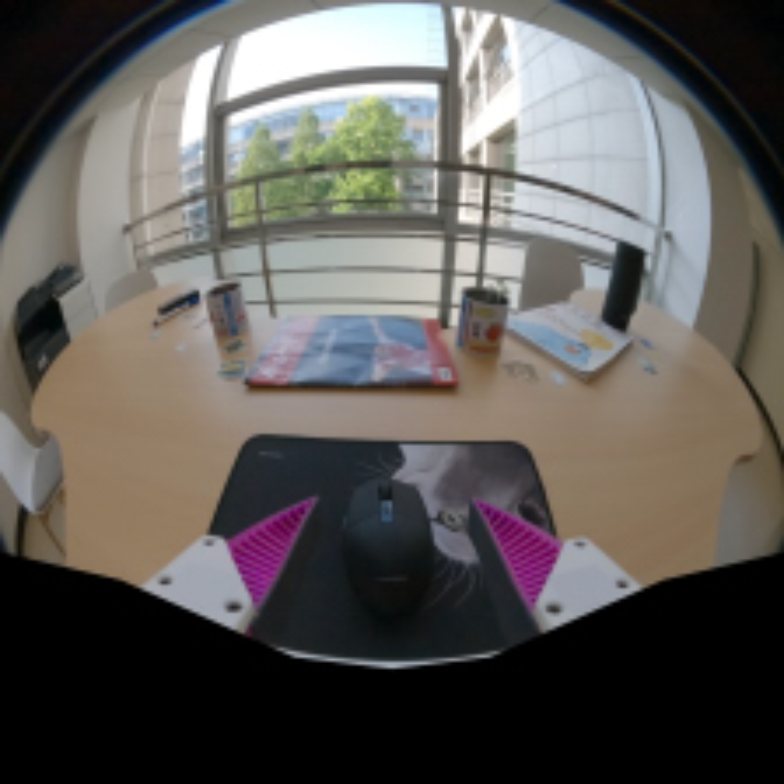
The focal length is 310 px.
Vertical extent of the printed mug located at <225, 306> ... 80 mm
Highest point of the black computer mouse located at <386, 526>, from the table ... 49 mm
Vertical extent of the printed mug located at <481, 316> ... 82 mm
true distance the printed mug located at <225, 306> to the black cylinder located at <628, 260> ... 821 mm
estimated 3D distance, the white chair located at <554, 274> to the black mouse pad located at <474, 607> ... 1363 mm
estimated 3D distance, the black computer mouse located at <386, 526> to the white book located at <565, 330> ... 497 mm
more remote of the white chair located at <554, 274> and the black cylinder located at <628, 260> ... the white chair
